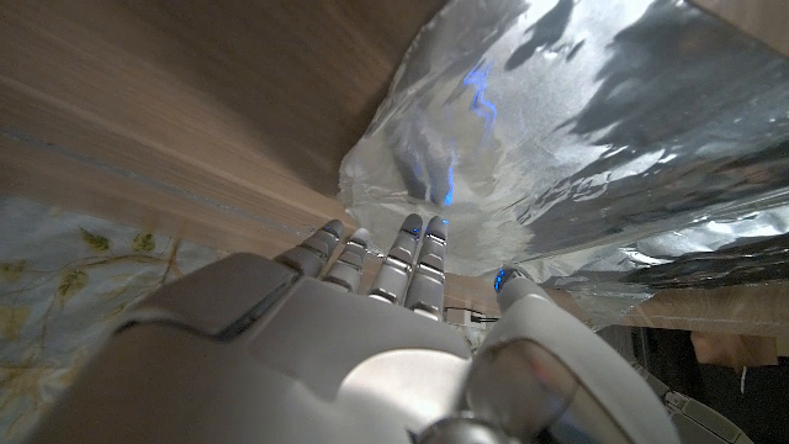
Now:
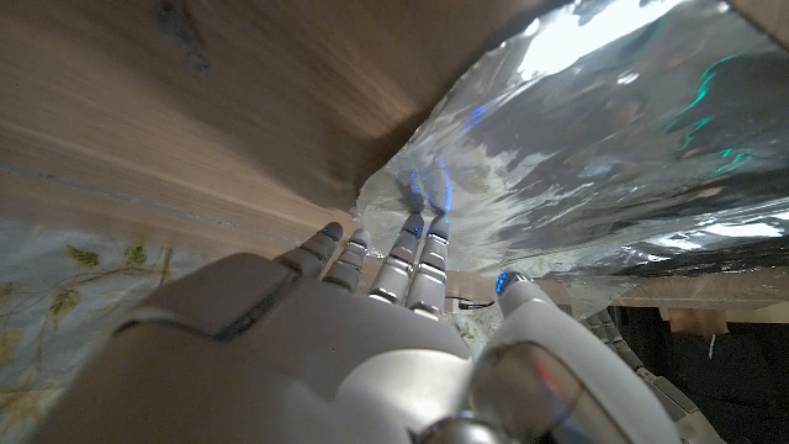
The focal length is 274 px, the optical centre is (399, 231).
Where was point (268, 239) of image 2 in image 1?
[267, 228]
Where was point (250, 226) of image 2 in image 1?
[249, 211]
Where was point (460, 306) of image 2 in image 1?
[472, 318]
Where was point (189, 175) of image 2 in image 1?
[180, 144]
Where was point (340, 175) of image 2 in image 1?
[329, 143]
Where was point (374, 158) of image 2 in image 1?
[360, 119]
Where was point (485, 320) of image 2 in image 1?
hidden
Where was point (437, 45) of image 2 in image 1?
out of view
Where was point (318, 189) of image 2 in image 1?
[309, 162]
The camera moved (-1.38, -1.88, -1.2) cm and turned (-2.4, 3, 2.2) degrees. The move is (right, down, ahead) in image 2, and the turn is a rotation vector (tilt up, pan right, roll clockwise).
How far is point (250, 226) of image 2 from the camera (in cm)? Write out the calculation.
In image 1: (249, 211)
Lens distortion: small
Corrected for the turn = (249, 211) rotated by (2.4, -3, -2.2) degrees = (228, 205)
Parallax in x = 228 - 250 = -22 px
Pixels from centre = 228 - 399 = -171 px
Depth = (focal length · move right - pixels from centre · move ahead) / parallax = (274 · (-1.38) - (-171) · (-1.2)) / (-22) = (-378.12 - 205.2) / (-22) = -583.32 / (-22) = 26.5 cm
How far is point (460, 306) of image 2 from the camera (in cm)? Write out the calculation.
In image 1: (472, 318)
Lens distortion: small
Corrected for the turn = (472, 318) rotated by (2.4, -3, -2.2) degrees = (459, 302)
Parallax in y = 302 - 306 = -4 px, too small to triangulate
Depth by eye ≈ 94.8 cm
